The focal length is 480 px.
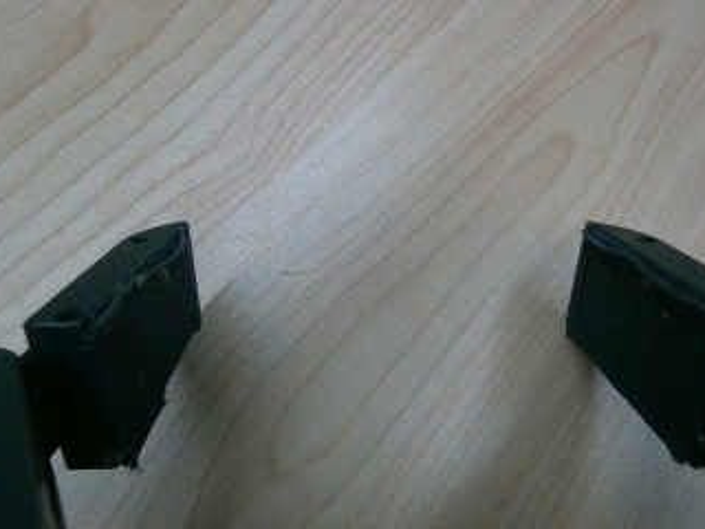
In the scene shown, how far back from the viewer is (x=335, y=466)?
0.297ft

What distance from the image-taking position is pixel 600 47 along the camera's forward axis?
0.136 metres

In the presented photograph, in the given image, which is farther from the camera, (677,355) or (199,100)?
(199,100)

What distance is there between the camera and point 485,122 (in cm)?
12.4

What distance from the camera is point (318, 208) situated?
11.4 centimetres

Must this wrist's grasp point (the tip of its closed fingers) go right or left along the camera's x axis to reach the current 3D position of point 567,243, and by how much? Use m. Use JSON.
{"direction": "right", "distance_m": 0.040}

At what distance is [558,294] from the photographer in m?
0.105

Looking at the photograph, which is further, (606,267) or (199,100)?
(199,100)

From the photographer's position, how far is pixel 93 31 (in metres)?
0.137

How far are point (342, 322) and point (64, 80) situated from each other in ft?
0.337

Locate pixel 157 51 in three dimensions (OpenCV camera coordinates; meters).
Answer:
(-0.055, -0.060, 0.134)

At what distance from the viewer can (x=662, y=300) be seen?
0.070m

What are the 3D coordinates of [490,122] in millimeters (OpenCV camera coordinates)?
(36, -37, 124)

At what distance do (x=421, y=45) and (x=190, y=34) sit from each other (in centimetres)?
6.6

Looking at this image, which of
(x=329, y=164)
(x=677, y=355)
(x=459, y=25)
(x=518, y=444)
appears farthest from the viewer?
(x=459, y=25)

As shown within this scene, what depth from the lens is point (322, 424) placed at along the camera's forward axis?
9.4 centimetres

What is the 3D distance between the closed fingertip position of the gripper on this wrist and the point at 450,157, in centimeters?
3.3

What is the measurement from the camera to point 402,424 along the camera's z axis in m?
0.094

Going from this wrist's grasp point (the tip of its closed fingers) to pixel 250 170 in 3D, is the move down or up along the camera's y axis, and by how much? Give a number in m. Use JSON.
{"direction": "up", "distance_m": 0.025}

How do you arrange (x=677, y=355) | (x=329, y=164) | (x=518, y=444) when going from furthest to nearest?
(x=329, y=164)
(x=518, y=444)
(x=677, y=355)

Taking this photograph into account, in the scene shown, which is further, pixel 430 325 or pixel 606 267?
pixel 430 325

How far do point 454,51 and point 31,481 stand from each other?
13.4 cm

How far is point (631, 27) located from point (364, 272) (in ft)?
0.364

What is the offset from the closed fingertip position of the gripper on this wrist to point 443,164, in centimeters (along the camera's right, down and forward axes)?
(1.3, -2.7, 0.7)

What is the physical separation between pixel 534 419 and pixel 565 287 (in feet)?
0.099

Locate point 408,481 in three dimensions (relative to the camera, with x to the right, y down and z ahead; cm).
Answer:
(1.1, 4.1, 9.0)

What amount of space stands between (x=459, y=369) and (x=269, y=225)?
0.174 feet
